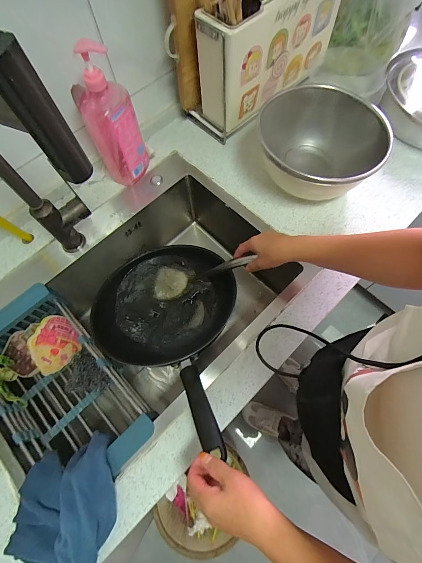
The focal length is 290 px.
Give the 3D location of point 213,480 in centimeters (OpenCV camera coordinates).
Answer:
(0.3, 26.0, 37.6)

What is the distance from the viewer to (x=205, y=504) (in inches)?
13.52

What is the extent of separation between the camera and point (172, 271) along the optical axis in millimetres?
753

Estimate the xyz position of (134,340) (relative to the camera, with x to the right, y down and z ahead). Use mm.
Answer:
(-178, 136, 666)

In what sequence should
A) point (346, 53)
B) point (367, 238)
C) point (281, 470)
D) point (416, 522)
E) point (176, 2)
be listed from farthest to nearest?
point (281, 470) → point (346, 53) → point (176, 2) → point (367, 238) → point (416, 522)

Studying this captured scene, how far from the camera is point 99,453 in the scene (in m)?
0.469

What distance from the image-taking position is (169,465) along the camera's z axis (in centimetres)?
46.4

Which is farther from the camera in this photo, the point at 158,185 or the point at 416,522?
the point at 158,185

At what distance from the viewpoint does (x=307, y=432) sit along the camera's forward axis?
1.443ft

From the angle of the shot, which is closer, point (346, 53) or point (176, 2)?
point (176, 2)

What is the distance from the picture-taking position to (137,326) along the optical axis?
2.242 feet

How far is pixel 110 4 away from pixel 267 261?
612 millimetres

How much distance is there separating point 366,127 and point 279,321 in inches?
17.39

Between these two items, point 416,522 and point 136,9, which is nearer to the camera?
point 416,522

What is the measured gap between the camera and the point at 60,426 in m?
0.555

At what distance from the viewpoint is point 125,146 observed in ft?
1.889

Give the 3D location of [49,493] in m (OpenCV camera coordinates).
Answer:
(-0.251, 0.330, 0.447)

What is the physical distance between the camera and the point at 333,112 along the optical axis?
607 millimetres

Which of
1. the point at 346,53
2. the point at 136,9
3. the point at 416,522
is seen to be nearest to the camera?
the point at 416,522

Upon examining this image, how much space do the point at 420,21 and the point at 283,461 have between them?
5.184 feet

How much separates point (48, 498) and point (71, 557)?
0.086 metres

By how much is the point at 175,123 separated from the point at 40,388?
689mm

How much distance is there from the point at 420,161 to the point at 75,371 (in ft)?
2.925
